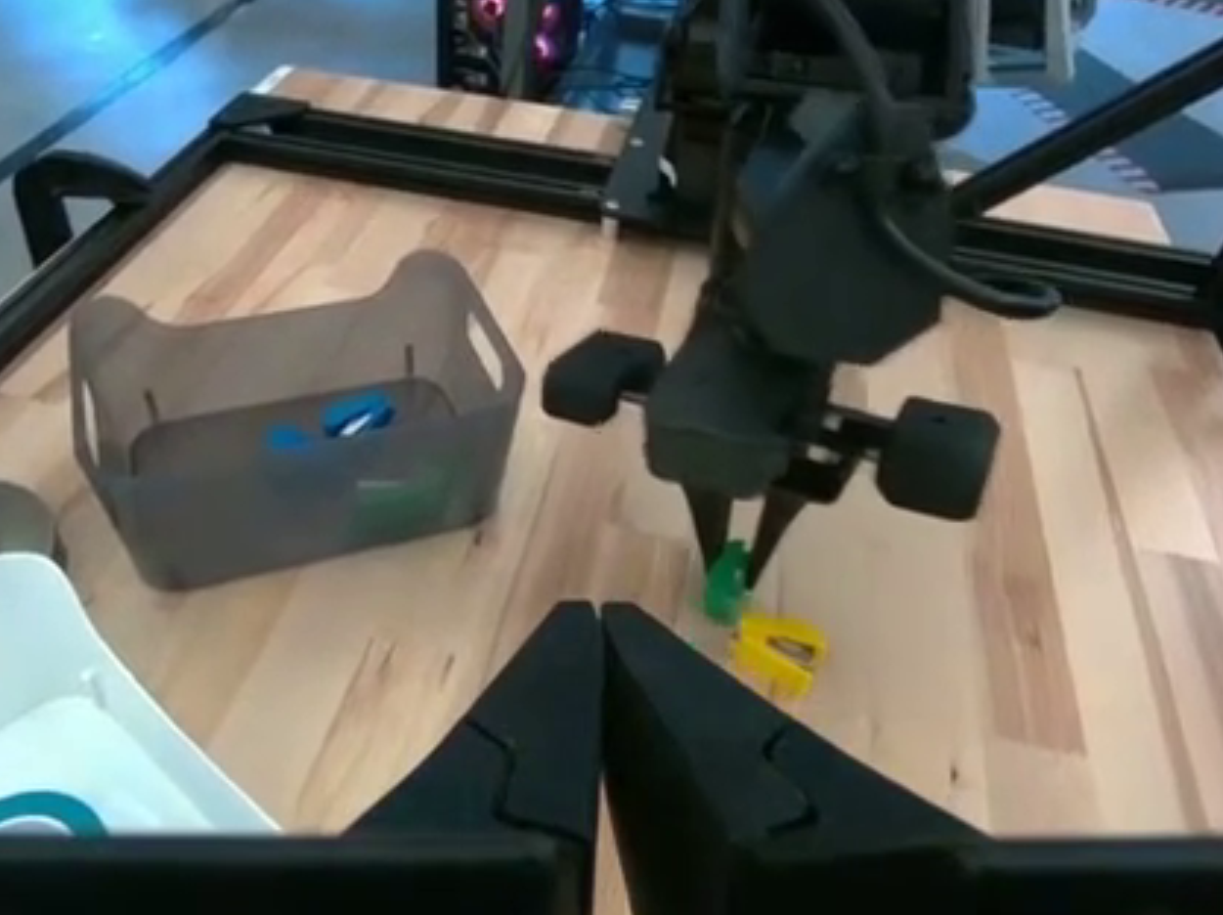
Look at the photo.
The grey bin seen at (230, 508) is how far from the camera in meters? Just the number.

0.409

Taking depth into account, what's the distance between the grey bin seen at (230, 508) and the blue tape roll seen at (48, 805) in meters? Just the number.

0.134

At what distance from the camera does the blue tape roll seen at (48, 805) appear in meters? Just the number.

0.330

